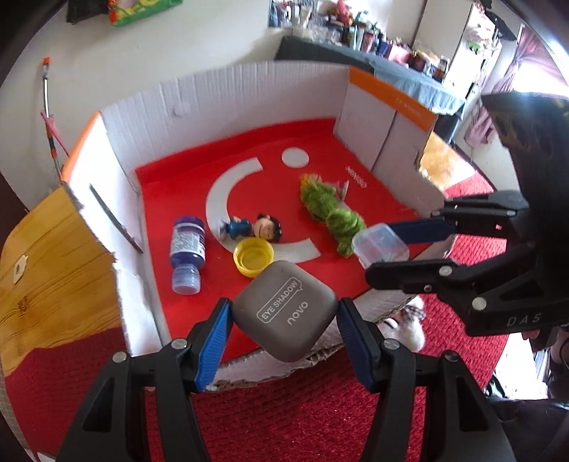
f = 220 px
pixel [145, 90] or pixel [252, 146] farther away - Pixel [252, 146]
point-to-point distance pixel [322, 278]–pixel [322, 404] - 9.9 cm
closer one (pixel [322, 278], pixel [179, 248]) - Pixel [179, 248]
